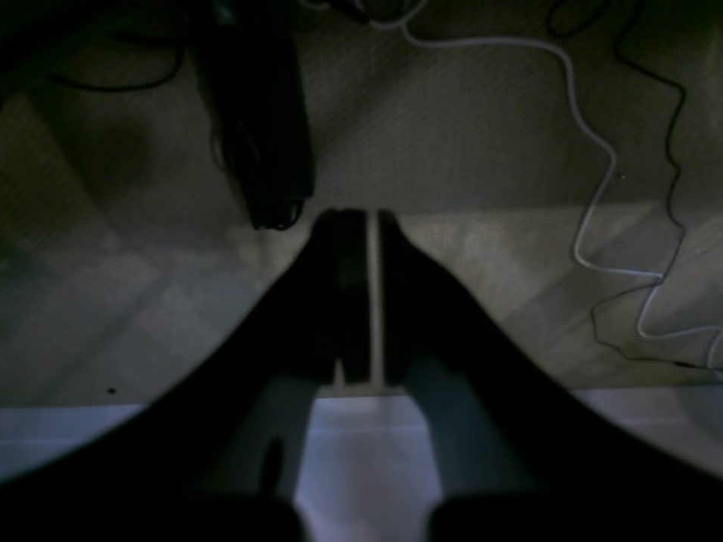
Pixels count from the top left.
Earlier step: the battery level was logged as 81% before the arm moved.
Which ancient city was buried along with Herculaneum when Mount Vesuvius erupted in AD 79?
Pompeii
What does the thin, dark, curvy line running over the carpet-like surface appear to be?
A thin black cable or cord
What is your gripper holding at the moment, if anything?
Nothing that can be seen
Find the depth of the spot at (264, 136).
About 0.572 m.
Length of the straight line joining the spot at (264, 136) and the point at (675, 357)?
About 1.200 m.
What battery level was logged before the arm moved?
81%
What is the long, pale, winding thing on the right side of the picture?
It looks like a white cable or cord.
